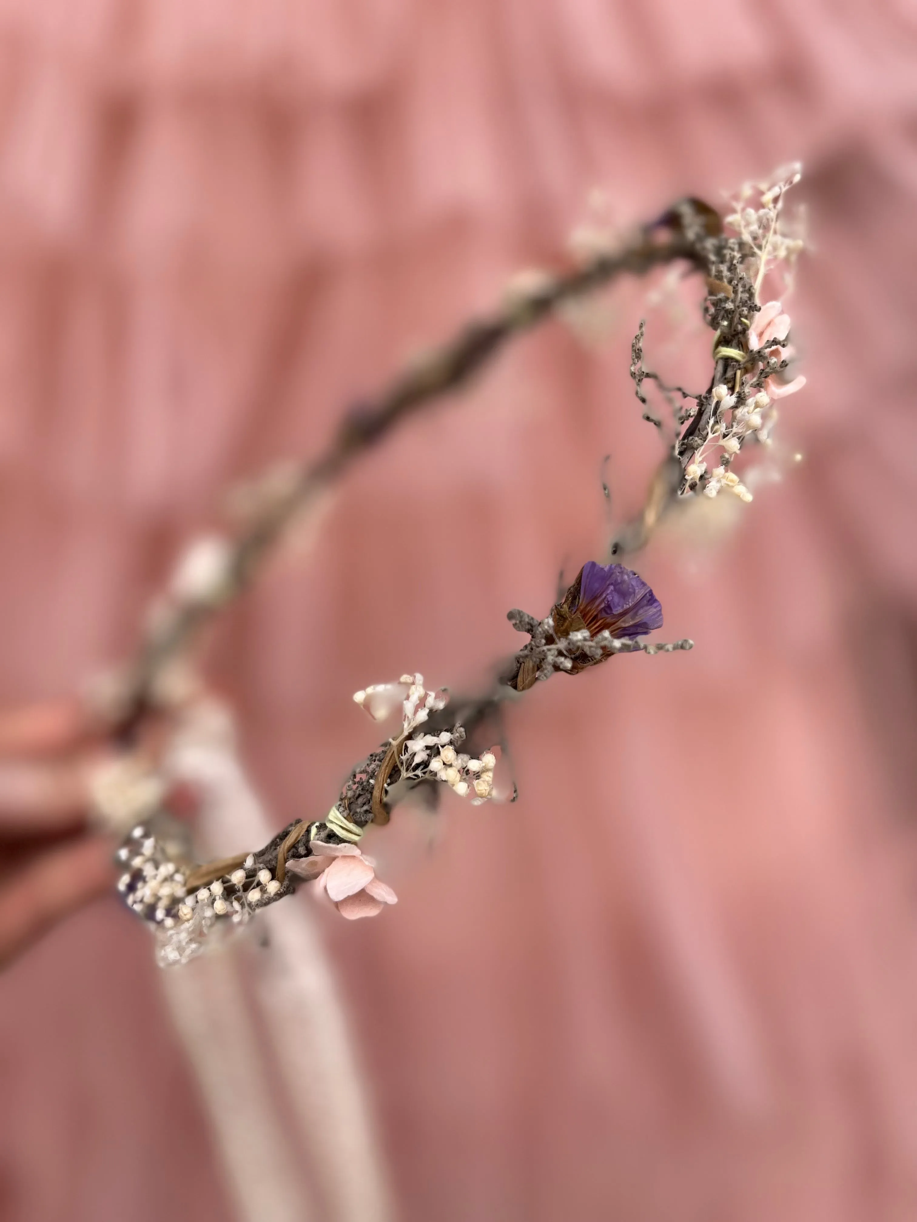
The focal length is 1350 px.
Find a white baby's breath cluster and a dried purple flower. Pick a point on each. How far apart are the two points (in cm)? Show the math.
White baby's breath cluster: pixel (763, 341), depth ≈ 23.9 cm
Dried purple flower: pixel (608, 604), depth ≈ 22.0 cm
Offset in the image plane ≈ 5.5 cm
Depth offset = 23.9 - 22.0 = 1.9 cm
Distance = √(offset in the image plane² + depth offset²) = √(5.5² + 1.9²) = 5.8 cm
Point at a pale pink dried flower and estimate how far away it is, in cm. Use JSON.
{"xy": [345, 879], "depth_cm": 23.2}
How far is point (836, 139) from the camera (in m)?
0.34
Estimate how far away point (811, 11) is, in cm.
34.3
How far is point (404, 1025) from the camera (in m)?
0.34
